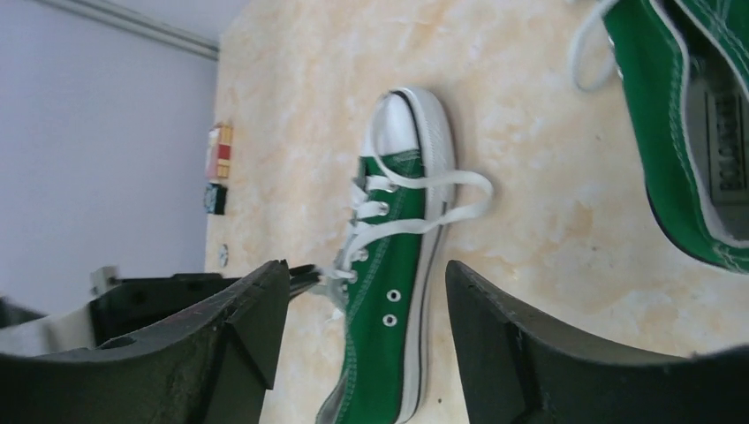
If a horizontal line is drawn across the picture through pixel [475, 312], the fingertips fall above it.
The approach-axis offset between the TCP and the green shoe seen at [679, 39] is 4.9 cm.
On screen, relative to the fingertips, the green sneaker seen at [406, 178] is higher.
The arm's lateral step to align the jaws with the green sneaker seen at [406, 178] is 2.6 cm right.
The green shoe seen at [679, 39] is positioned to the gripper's right.
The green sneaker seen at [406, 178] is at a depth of 26.0 cm.
